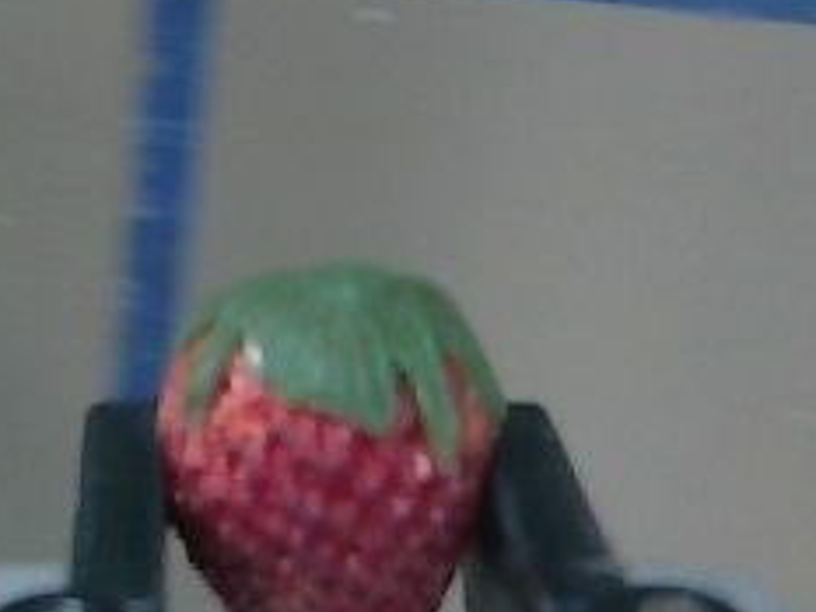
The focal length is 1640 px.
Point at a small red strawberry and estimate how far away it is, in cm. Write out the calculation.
Pixel: (334, 396)
Edges: (164, 395), (464, 545)
Size in the image = √((464 - 164)² + (545 - 395)²) = 335 px
True size ≈ 2.9 cm
Depth = focal length · true size / size in the image = 1640 · 2.9 / 335 = 14.2 cm
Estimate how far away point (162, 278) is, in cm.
25.0
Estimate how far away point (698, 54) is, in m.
0.239
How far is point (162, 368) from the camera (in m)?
0.255
